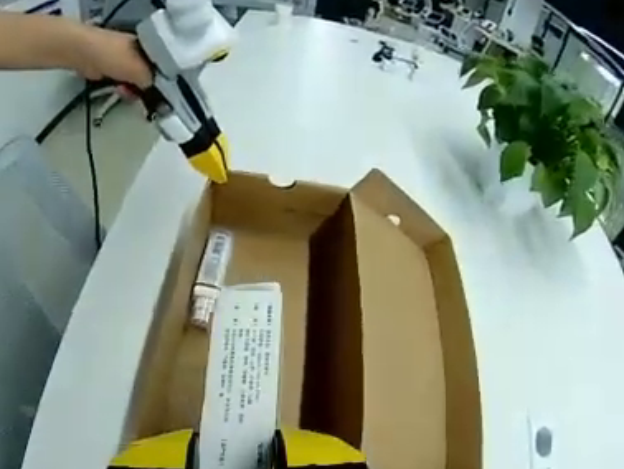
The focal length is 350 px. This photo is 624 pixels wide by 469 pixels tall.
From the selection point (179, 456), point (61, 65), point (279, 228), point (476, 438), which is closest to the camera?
point (179, 456)

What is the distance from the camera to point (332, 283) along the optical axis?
0.36 metres

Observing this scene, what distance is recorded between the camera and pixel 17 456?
204mm

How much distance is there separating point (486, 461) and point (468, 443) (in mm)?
68

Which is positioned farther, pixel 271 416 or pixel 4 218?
pixel 4 218

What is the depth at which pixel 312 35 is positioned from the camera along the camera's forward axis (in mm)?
1160

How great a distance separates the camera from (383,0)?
480.5cm

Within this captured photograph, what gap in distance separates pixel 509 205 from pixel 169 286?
619mm

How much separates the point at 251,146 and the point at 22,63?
0.38 metres

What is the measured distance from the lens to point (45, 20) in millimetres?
210

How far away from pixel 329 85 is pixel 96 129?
1673 mm

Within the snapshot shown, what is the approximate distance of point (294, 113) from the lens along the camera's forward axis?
667 mm

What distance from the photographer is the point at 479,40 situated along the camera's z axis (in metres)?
4.66

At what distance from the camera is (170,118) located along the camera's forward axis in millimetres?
286

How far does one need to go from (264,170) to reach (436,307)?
311mm

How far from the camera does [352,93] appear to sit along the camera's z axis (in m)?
0.81

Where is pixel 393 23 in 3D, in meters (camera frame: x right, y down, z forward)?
(1.428, -3.253, 4.603)

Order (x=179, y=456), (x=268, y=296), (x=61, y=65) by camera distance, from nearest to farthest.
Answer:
(x=179, y=456) < (x=268, y=296) < (x=61, y=65)

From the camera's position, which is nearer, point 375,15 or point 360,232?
point 360,232

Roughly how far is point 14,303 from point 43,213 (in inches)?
4.05

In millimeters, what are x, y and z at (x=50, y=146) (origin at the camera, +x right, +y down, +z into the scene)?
(-1510, -596, 1604)

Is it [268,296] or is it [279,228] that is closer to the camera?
[268,296]

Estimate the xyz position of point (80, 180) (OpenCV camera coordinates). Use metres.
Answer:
(-1.148, -0.312, 1.467)
